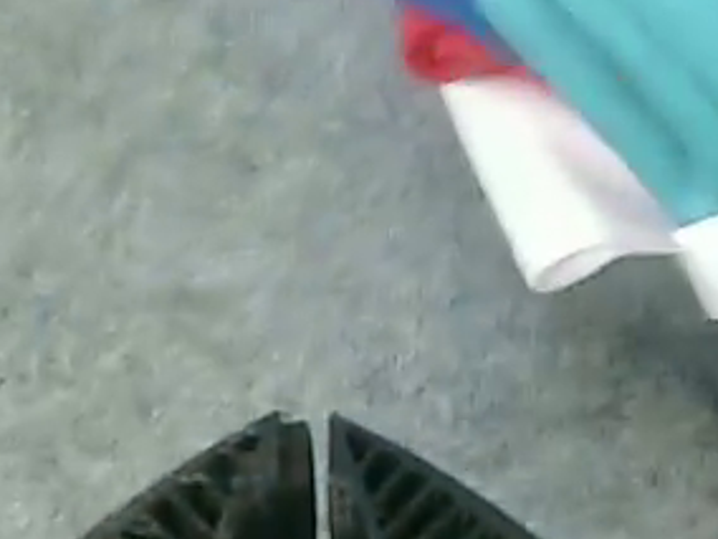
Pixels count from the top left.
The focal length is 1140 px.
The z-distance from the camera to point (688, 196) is 0.15 meters.
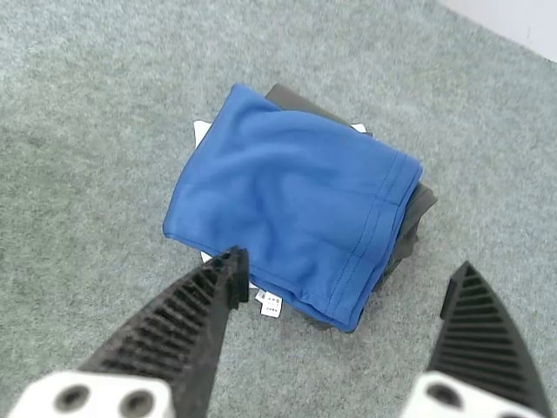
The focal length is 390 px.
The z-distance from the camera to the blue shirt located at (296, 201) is 0.29 meters.
